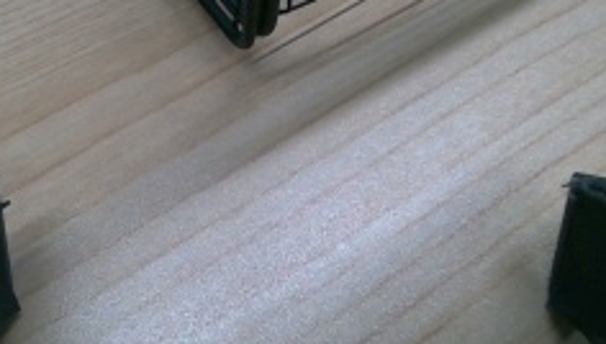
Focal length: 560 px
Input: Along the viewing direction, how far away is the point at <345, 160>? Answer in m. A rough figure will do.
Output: It's roughly 0.11 m from the lens.
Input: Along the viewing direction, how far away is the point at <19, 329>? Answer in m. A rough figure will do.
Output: It's roughly 0.09 m from the lens.
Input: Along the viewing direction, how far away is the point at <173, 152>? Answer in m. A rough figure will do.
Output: It's roughly 0.11 m from the lens.
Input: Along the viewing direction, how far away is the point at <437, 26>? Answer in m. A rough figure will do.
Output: It's roughly 0.13 m from the lens.
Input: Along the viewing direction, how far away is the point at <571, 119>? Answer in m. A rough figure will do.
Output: It's roughly 0.12 m from the lens.
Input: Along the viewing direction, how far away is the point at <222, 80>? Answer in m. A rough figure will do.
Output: It's roughly 0.11 m from the lens.
